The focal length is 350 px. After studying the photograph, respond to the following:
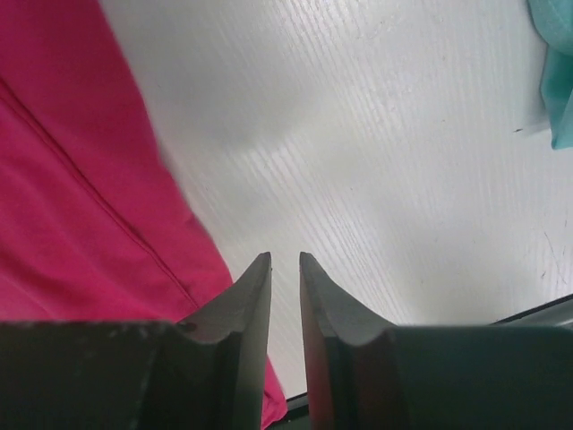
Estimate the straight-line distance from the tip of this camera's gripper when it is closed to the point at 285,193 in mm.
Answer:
63

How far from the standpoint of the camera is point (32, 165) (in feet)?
0.525

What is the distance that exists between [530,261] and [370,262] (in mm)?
128

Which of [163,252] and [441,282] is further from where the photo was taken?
[441,282]

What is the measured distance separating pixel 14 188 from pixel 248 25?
0.135 m

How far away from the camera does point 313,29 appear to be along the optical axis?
0.516 ft

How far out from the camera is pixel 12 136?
0.505 ft

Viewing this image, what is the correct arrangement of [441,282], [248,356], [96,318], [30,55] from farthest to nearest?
1. [441,282]
2. [96,318]
3. [30,55]
4. [248,356]

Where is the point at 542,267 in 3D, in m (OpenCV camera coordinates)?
(0.197, 0.037, 0.268)

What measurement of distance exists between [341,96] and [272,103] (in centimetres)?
3.5

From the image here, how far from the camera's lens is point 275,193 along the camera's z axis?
20.3cm

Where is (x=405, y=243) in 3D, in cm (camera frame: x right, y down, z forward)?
(8.0, 1.6, 23.6)

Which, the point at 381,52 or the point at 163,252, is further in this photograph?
the point at 163,252

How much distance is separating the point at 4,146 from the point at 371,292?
0.233m

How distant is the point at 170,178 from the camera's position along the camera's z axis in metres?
0.182

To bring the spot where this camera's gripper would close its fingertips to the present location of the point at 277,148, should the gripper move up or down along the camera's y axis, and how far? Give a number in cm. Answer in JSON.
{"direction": "up", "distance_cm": 5.6}

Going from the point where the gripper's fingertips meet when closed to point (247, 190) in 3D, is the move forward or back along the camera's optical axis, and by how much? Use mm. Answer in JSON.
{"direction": "forward", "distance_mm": 50}

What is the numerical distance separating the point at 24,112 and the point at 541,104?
260 millimetres

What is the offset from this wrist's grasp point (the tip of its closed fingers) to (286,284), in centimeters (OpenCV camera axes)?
(0.1, 2.8, 9.6)

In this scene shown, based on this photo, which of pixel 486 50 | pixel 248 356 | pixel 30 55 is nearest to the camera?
pixel 248 356

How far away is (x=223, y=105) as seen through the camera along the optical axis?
0.563 ft

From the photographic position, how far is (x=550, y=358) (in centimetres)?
3.1

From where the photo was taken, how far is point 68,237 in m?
0.182

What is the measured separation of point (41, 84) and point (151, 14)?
0.185ft

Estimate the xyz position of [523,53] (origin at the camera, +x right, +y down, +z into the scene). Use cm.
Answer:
(11.9, -8.4, 17.4)

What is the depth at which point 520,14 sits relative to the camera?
0.537ft

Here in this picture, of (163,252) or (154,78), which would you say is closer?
(154,78)
